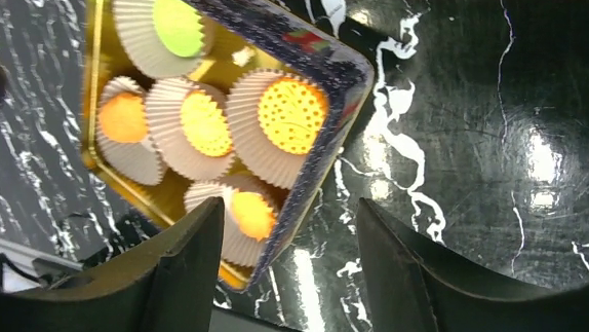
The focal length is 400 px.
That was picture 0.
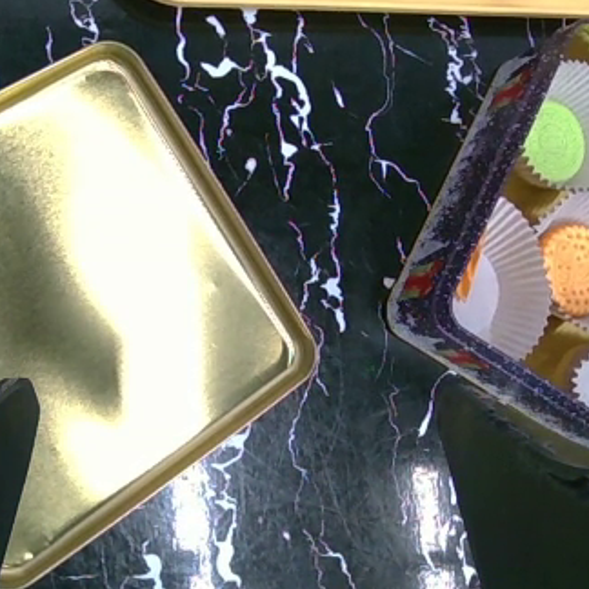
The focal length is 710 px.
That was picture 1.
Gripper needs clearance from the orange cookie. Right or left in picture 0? Right
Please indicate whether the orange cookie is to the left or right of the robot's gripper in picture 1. Right
